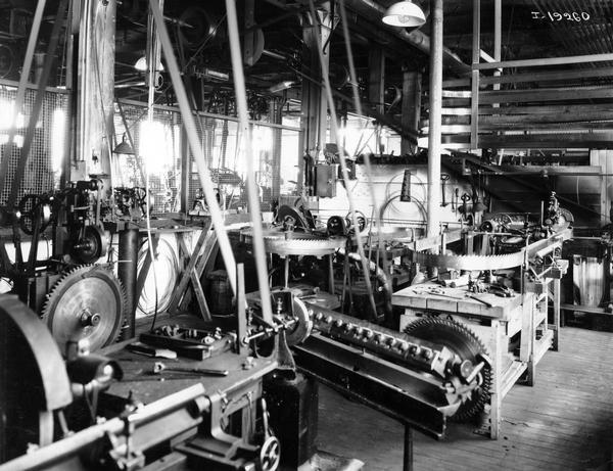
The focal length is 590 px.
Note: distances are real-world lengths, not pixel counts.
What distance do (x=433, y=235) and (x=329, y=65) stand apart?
4.89 m

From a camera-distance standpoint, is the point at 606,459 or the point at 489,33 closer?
the point at 606,459

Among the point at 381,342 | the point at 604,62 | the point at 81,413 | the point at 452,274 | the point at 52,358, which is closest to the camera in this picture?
the point at 52,358

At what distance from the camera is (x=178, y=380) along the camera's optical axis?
6.35 feet

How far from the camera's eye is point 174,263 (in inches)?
265

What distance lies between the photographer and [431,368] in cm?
236

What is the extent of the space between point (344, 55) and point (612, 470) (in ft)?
29.0

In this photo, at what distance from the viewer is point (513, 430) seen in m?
3.78

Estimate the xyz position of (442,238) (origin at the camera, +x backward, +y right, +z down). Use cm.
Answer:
(-455, 105, 2)

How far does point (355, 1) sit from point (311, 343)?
15.4ft

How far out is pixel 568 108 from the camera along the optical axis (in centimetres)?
610

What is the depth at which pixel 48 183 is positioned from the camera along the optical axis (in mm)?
5547

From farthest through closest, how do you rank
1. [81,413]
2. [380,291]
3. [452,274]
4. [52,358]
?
1. [380,291]
2. [452,274]
3. [81,413]
4. [52,358]

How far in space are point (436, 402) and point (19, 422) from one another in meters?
1.47

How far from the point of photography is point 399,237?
6.22m

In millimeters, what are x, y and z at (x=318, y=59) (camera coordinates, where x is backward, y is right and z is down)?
(-7469, 148, -2211)

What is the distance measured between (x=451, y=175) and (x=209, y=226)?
405 centimetres

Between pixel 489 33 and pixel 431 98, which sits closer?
pixel 431 98

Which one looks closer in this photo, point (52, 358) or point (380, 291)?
point (52, 358)

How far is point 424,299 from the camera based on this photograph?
3820 mm

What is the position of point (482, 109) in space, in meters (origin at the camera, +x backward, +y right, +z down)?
(-6.39, 1.90, -1.35)

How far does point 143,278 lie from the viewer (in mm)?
5664

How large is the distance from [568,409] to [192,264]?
342cm
